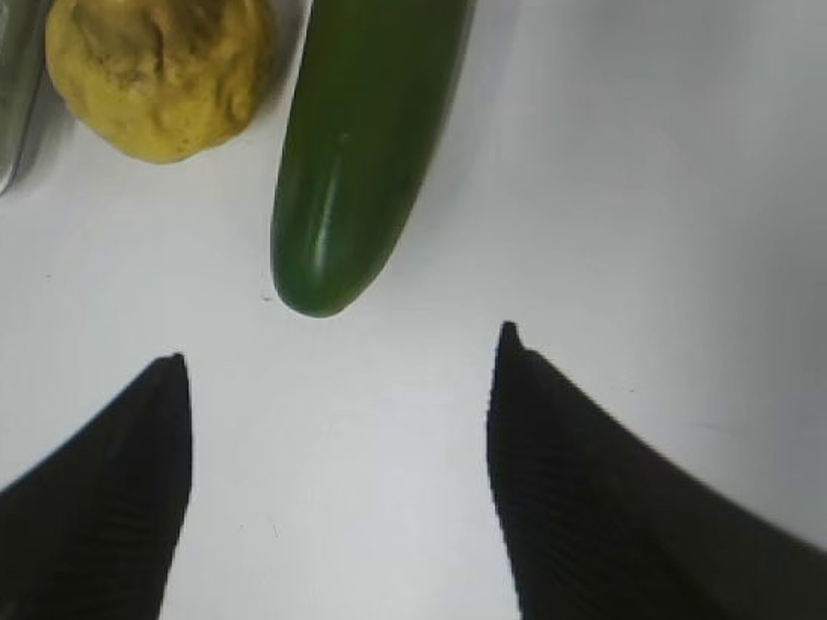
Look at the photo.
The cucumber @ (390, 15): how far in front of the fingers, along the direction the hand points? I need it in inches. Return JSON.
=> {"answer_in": 4.8}
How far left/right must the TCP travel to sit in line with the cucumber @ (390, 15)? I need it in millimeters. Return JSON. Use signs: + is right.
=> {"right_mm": 17}
